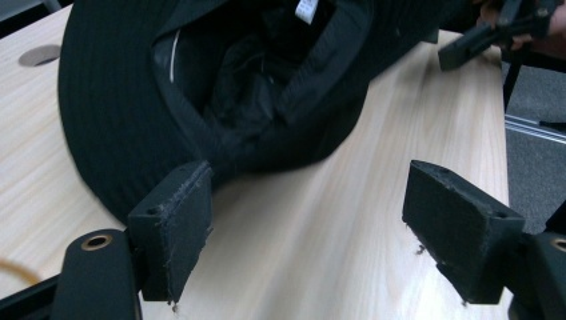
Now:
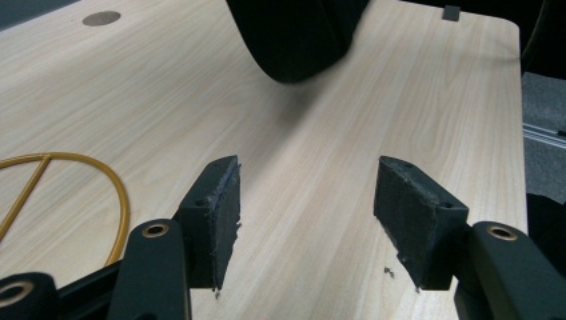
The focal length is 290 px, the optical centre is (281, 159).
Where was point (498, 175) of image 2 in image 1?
hidden
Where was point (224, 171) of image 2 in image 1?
on the gripper
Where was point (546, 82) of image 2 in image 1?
[527, 69]
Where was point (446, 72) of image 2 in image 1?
[426, 114]
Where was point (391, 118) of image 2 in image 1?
[367, 182]
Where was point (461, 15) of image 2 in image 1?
[441, 35]
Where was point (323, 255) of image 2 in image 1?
out of view
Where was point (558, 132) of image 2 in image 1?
[539, 122]
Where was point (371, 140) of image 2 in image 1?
[344, 216]
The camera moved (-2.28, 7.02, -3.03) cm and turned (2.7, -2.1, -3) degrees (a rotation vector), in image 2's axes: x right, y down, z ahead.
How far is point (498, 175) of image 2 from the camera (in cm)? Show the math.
Match in image 1: hidden, so can't triangulate
Depth by eye ≈ 21.5 cm
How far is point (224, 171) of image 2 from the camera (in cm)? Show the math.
Match in image 1: it moves with the camera, so can't triangulate
Depth by eye ≈ 9.1 cm
